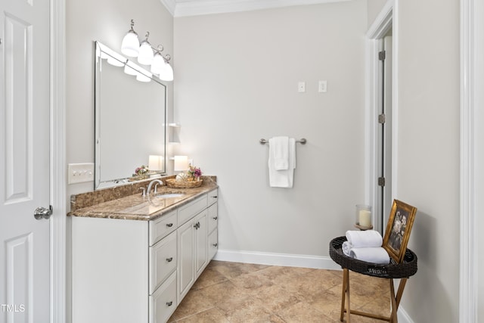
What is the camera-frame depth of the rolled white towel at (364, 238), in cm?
143.2
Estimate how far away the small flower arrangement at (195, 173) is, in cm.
256.5
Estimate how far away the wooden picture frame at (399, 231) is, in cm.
140.4
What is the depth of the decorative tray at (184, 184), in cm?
244.5
